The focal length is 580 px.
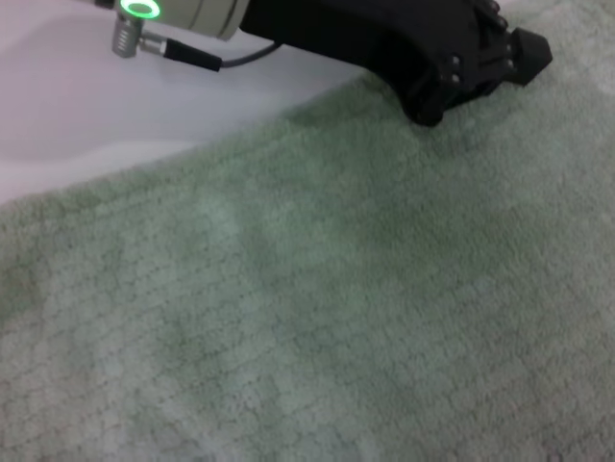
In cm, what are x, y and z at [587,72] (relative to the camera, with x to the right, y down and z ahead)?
(13.5, -7.9, 29.0)

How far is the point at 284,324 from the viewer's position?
0.776 feet

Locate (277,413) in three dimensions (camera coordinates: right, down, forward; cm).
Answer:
(-1.4, 6.9, 22.2)

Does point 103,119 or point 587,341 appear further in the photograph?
point 103,119

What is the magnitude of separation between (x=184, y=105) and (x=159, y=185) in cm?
5.0

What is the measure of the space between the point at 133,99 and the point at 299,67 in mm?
86

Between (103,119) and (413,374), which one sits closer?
(413,374)

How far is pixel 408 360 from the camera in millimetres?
230

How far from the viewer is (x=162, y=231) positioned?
0.841ft

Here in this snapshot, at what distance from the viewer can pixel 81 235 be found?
256 mm

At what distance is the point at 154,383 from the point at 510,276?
151mm

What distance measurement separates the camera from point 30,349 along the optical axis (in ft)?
0.77

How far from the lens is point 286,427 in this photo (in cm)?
21.9

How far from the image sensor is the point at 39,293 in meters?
0.24

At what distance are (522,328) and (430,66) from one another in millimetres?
113

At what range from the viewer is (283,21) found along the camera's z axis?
0.735ft

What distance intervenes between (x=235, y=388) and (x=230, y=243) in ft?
0.20

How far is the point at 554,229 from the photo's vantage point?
253mm

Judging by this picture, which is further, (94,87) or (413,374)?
(94,87)

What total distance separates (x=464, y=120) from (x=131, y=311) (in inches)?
6.86

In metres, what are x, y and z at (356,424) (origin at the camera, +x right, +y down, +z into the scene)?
(0.016, 0.072, 0.219)
